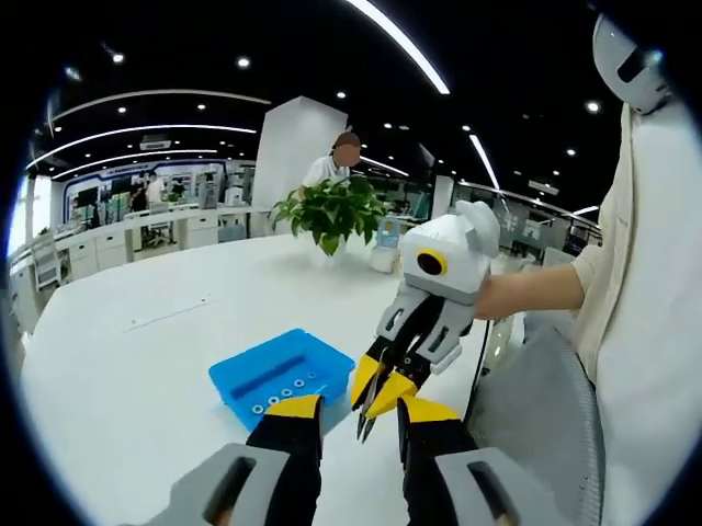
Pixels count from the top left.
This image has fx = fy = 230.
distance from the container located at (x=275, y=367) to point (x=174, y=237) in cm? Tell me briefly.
Straight-line distance, the container located at (x=275, y=367) to point (x=174, y=237): 464.0 cm.
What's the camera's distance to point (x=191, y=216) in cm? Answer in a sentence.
Seen from the camera, point (x=191, y=216) lies at a depth of 192.9 cm.
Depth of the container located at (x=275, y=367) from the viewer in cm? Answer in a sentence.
The photo places the container located at (x=275, y=367) at a depth of 31.9 cm.
